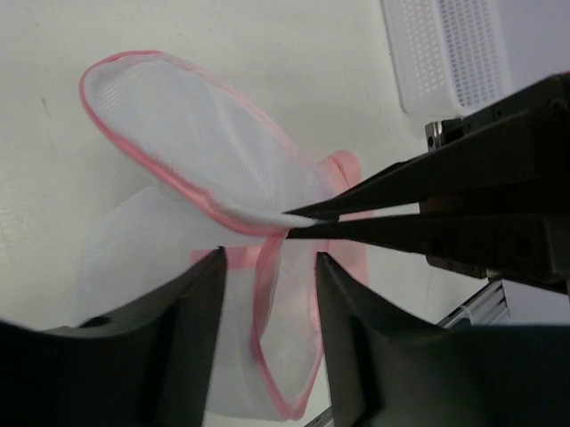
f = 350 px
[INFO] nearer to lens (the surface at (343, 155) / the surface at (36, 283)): The surface at (36, 283)
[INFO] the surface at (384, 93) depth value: 57.8 centimeters
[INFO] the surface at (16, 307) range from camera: 25.7 centimeters
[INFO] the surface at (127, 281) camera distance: 30.2 centimeters
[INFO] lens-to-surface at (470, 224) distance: 12.2 centimeters
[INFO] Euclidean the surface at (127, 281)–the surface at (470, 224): 27.6 centimeters
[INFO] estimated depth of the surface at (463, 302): 67.1 centimeters
